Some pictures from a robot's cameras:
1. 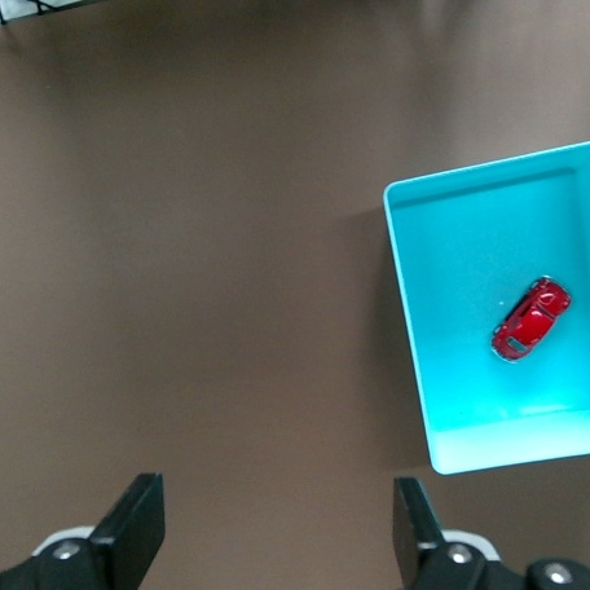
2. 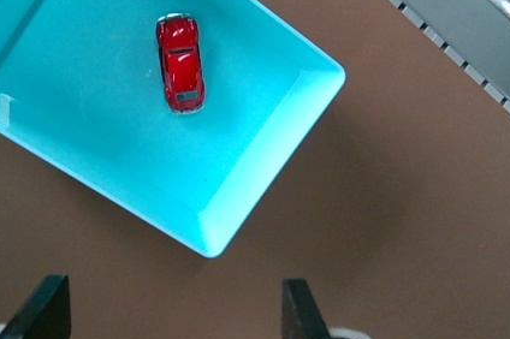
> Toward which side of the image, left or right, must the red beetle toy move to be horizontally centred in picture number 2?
right
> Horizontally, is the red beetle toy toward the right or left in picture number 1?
right
